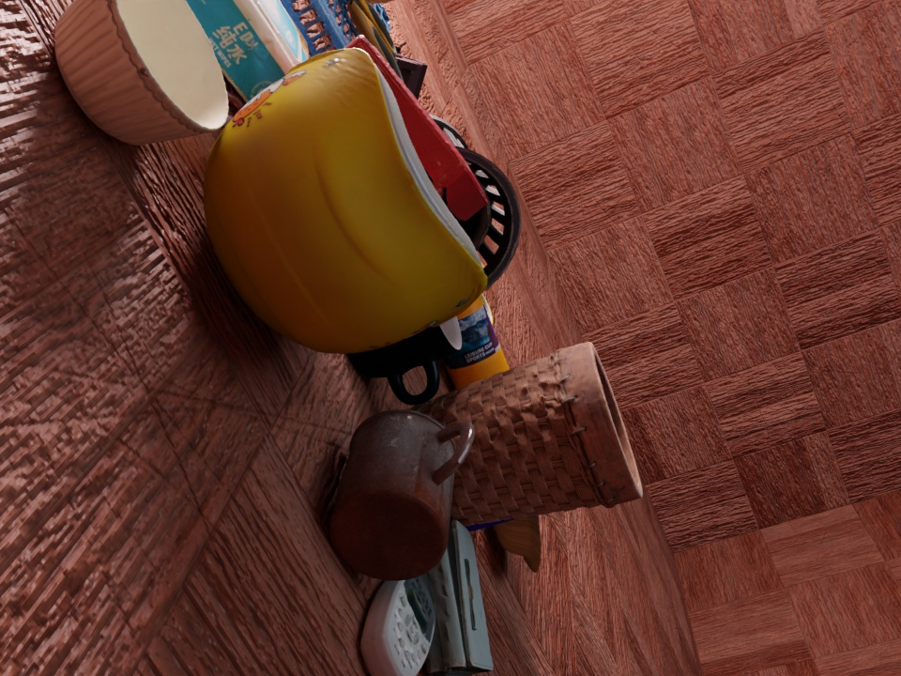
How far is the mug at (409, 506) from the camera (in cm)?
66.1
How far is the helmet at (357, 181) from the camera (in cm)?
61.9
